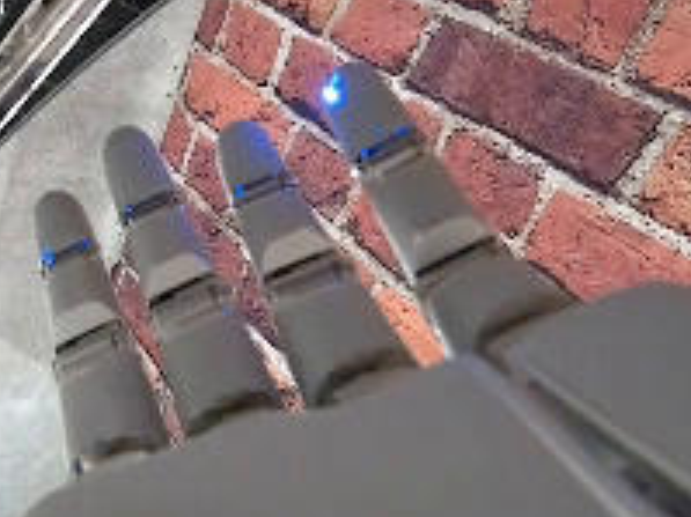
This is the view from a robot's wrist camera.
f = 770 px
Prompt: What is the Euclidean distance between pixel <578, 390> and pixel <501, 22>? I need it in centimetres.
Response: 60.6 centimeters.

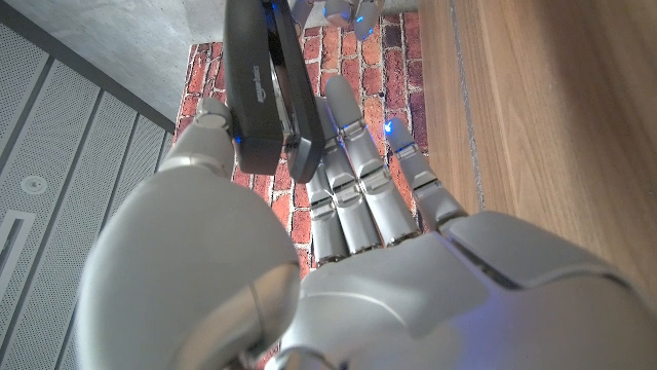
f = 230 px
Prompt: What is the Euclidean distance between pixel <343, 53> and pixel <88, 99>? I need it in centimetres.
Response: 130.2 centimeters.

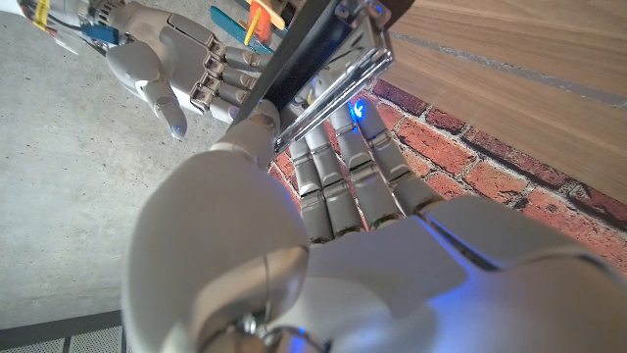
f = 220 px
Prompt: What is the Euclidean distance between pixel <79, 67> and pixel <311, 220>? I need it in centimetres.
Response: 83.4 centimeters.

